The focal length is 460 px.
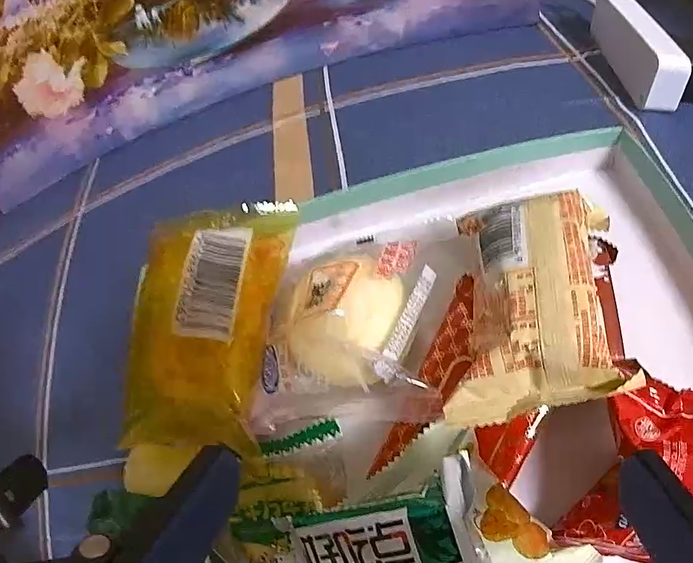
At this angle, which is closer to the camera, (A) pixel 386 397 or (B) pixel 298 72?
(A) pixel 386 397

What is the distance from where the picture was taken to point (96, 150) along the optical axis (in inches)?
15.52

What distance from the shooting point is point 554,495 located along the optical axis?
0.161 m

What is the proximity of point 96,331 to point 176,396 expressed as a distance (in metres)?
0.167

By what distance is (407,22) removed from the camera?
13.38 inches

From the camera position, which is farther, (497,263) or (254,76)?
(254,76)

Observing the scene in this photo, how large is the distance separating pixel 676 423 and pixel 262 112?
348 mm

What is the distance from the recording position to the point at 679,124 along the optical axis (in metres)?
0.246

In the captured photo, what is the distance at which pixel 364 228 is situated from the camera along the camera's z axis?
0.838 ft

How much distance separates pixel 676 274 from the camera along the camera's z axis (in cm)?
19.2

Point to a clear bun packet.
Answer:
(342, 326)

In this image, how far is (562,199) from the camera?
0.159 meters

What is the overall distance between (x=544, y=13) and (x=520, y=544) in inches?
16.73

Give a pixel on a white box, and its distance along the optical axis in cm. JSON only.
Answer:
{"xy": [640, 49], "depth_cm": 24.1}

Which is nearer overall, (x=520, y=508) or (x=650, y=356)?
(x=520, y=508)

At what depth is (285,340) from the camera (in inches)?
7.10

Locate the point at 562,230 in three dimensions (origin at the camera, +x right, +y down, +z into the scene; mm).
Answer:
(75, -19, 148)

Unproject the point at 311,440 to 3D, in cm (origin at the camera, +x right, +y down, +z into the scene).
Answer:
(-1.6, 6.6, 18.5)

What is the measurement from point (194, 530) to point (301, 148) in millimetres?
274
